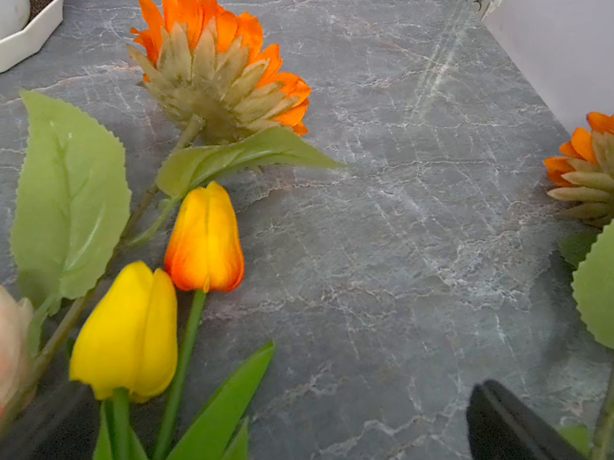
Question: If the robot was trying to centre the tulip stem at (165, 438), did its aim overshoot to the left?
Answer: No.

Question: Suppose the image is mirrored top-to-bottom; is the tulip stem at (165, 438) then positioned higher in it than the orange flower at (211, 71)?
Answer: Yes.

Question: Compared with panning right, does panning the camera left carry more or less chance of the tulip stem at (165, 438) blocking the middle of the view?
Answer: More.

